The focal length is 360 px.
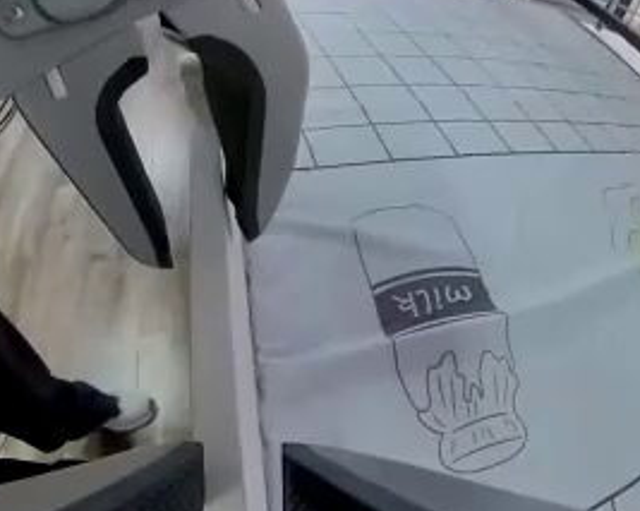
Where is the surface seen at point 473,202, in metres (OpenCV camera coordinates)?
(0.129, -0.044, 0.301)

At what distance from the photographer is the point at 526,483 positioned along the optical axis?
0.19m

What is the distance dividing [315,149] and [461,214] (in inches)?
5.20

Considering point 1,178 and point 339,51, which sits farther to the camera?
point 1,178

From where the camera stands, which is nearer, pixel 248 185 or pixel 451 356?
pixel 248 185

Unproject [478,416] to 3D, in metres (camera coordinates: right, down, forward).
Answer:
(0.098, 0.096, 0.208)

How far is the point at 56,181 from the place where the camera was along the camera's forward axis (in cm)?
112.3

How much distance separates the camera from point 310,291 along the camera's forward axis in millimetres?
236

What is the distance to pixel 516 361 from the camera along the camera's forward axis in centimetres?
23.0

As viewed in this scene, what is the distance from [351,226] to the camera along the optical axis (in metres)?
0.27

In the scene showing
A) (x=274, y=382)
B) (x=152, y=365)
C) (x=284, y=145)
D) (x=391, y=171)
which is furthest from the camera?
(x=152, y=365)

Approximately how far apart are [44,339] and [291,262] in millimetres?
988

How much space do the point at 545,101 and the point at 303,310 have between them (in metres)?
0.42

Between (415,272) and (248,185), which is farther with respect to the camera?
(415,272)

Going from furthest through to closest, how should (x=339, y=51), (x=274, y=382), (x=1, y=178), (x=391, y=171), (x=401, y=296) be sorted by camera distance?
(x=1, y=178) > (x=339, y=51) > (x=391, y=171) > (x=401, y=296) > (x=274, y=382)

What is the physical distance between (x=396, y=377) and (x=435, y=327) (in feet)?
0.14

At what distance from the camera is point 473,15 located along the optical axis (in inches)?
21.59

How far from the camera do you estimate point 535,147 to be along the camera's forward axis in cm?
36.0

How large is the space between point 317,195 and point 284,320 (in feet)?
0.35

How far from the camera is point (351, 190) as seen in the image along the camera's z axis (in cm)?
28.8

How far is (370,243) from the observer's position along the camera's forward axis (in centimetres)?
26.3

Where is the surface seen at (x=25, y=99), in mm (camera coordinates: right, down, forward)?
(-95, -53, 89)

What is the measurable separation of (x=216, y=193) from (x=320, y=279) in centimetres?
10.5
